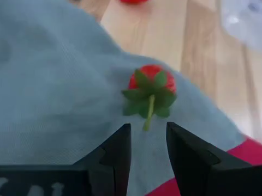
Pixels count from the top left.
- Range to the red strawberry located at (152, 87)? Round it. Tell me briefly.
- 12 cm, roughly.
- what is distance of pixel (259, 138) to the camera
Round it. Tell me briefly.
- 19 cm, roughly.
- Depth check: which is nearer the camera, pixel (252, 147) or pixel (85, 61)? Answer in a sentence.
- The nearer one is pixel (85, 61).
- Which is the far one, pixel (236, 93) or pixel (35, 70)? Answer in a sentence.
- I'd go with pixel (236, 93).
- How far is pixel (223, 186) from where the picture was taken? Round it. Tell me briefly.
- About 5 cm from the camera.
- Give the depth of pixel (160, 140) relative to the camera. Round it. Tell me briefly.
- Somewhere near 13 cm.
